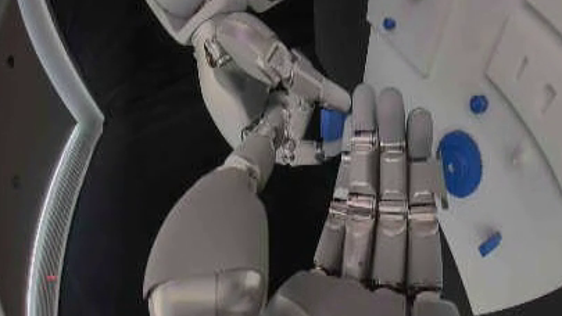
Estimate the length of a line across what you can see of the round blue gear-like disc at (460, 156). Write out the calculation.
Actual span ≈ 6.0 cm
Edge pixels: (455, 130), (468, 195)
Apparent span = √((468 − 455)² + (195 − 130)²) = 66 px
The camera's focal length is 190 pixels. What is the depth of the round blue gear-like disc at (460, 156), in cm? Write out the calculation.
Depth = focal length × actual span / apparent span = 190 × 6.0 / 66 = 17.3 cm
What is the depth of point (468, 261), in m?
0.177
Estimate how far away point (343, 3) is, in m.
0.402
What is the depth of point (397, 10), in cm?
20.5
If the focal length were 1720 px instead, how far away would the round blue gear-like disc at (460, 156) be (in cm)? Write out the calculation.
Depth = focal length × actual span / apparent span = 1720 × 6.0 / 66 = 156.4 cm
